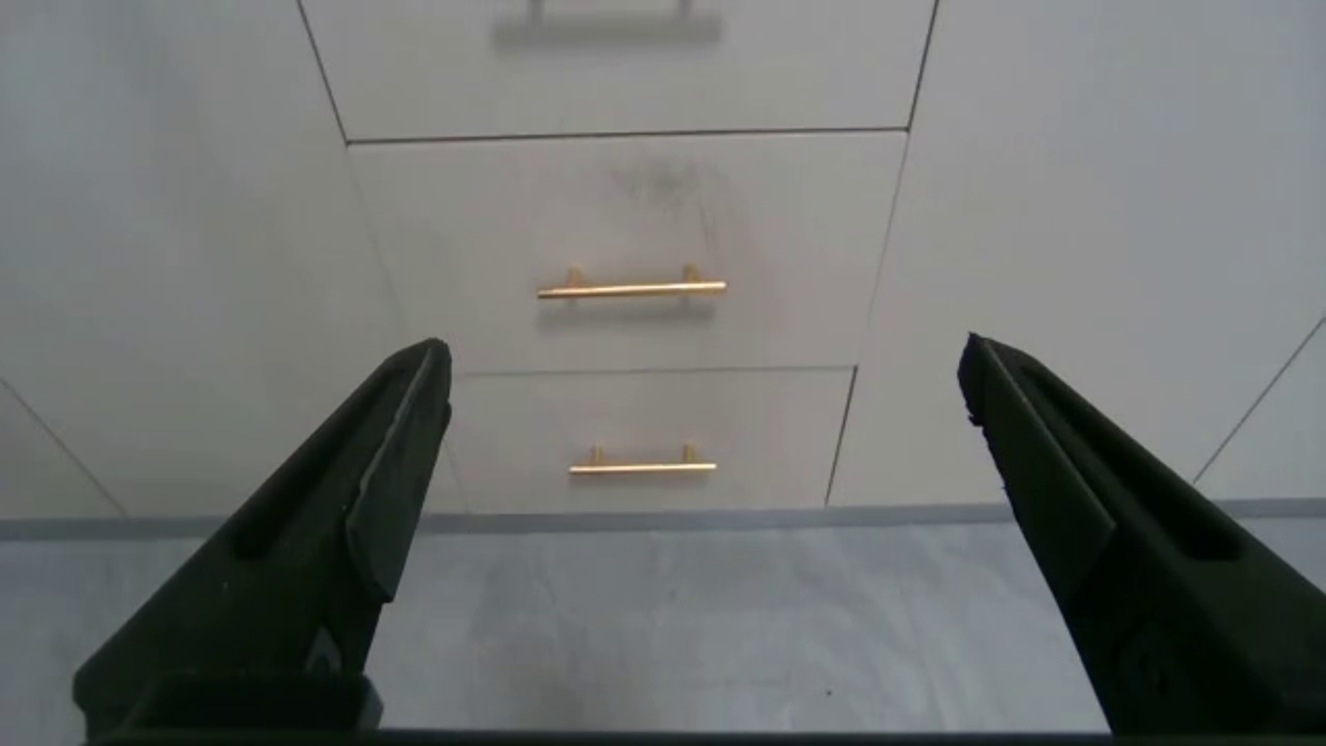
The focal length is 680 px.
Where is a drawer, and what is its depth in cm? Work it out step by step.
Position in the image: (448, 69)
Endpoints: (326, 69), (918, 69)
Span in pixels = 918 - 326 = 592 px
Real span ≈ 39.8 cm
Distance = focal length · real span / span in pixels = 680 · 39.8 / 592 = 45.7 cm
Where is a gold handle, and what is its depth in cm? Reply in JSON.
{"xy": [693, 287], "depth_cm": 55.4}
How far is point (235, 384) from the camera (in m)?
0.65
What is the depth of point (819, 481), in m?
0.77
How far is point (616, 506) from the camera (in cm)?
78.8
